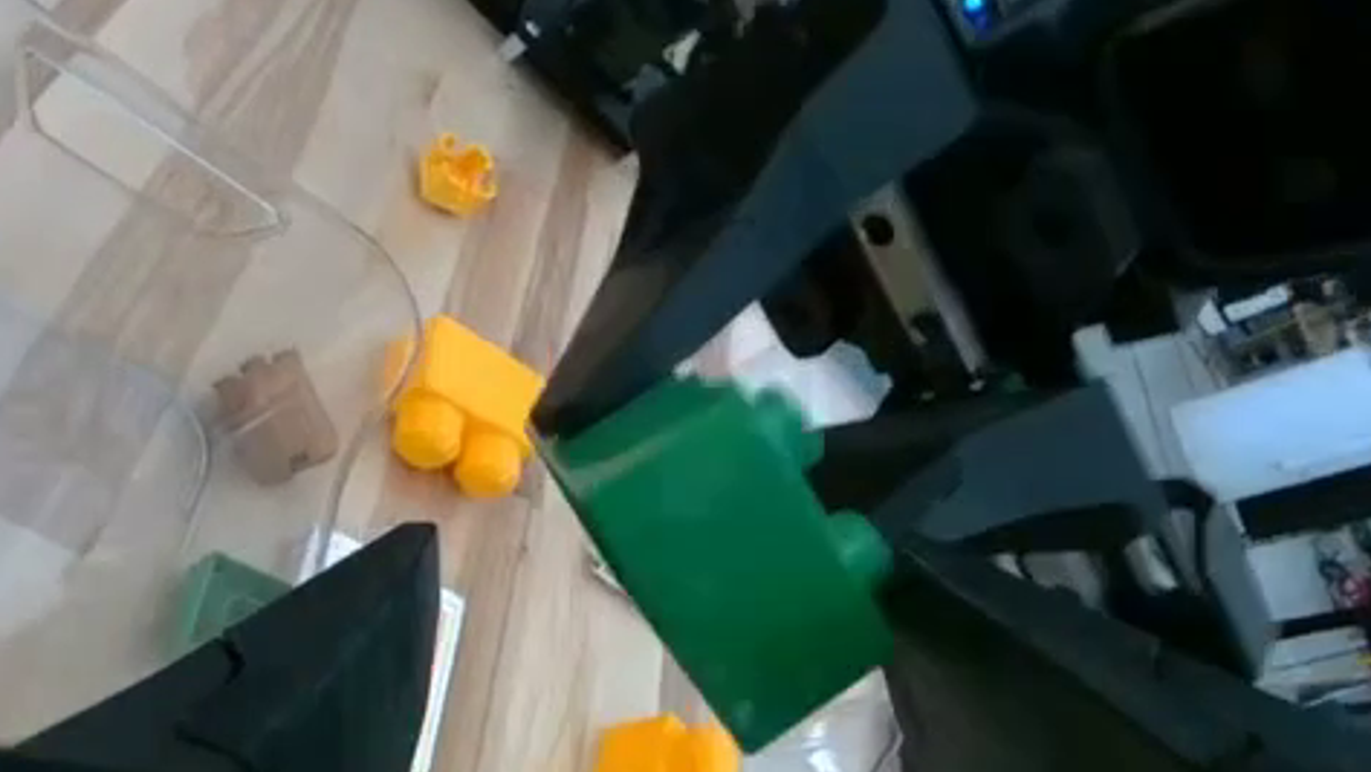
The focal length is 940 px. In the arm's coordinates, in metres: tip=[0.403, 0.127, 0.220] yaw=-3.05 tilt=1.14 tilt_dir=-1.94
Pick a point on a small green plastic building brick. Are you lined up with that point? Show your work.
Small green plastic building brick: pixel (753, 571)
Where the gripper would land, going straight down: (661, 564)
Offset right in the image ≈ -0.004 m
Offset up in the image ≈ -0.007 m
Image right, in the arm's axes = (cos(yaw), sin(yaw)) = (cos(-3.05), sin(-3.05)) = (-0.996, -0.091)
Image up, in the arm's axes = (-sin(yaw), cos(yaw)) = (0.091, -0.996)
Move = offset right * image right + offset up * image up = -0.004 * (-0.996, -0.091) + (-0.007) * (0.091, -0.996) = (0.003, 0.007) m
New position = tip + move = (0.403, 0.127) + (0.003, 0.007) = (0.406, 0.134) m
Distance to move = sqrt(0.003^2 + 0.007^2) = 0.008 m
Lined up (within 0.02 m)? 0.008 < 0.02, so yes
